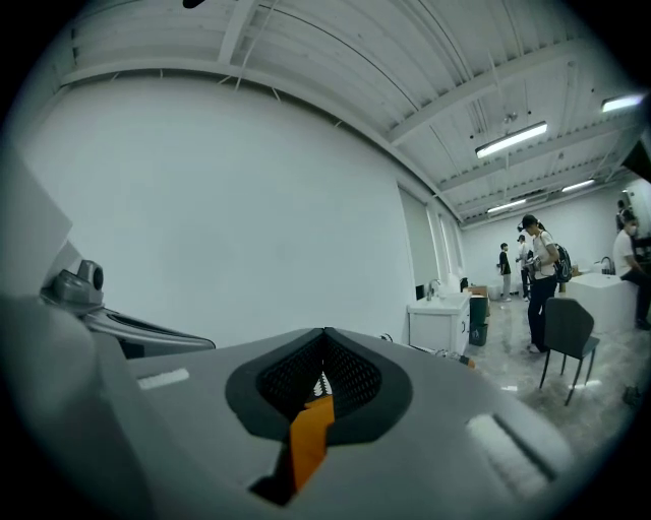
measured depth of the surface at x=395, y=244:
145.1 cm
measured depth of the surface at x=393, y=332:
120.7 cm
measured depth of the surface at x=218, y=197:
67.9 cm
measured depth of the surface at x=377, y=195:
145.4 cm
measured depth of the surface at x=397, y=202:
166.2 cm
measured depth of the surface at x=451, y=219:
338.6 cm
